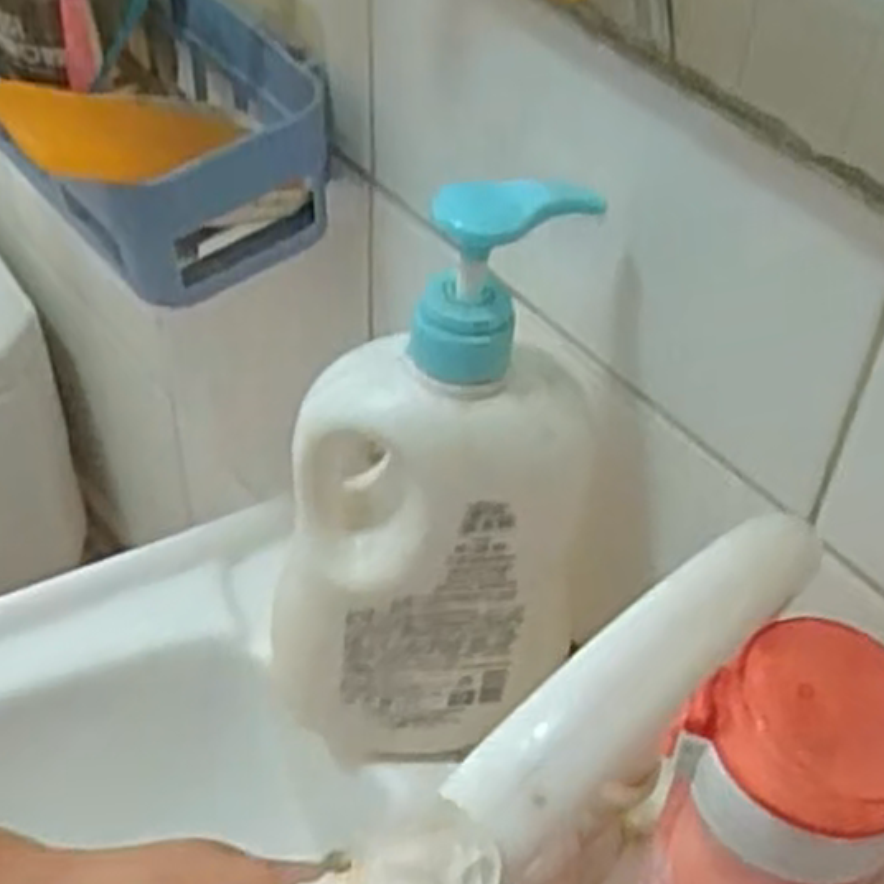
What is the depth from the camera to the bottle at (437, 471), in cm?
47.5
